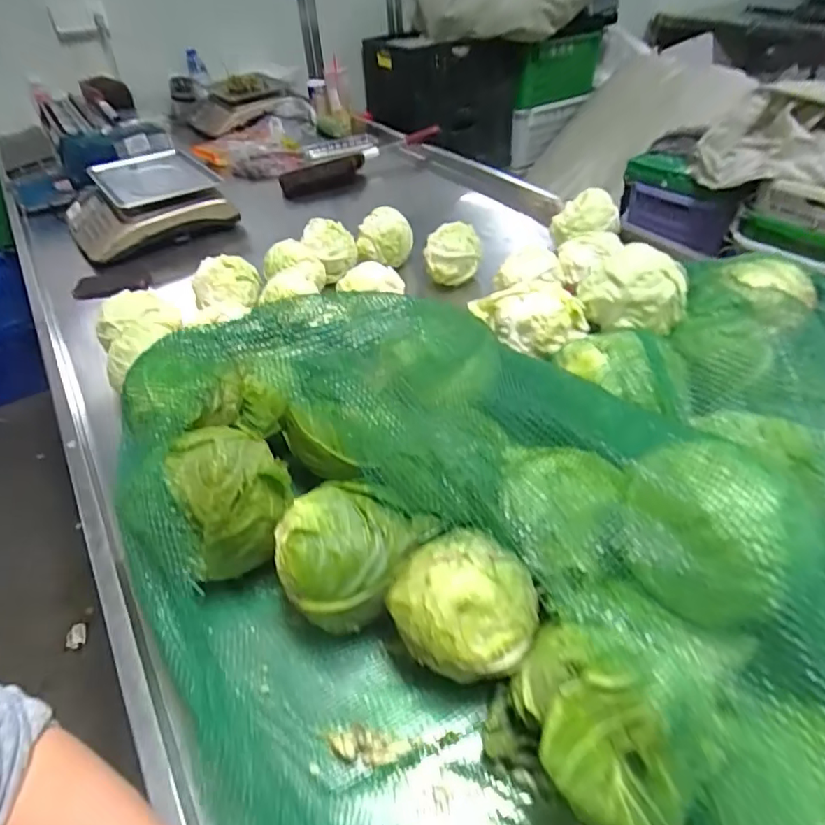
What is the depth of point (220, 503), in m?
0.520
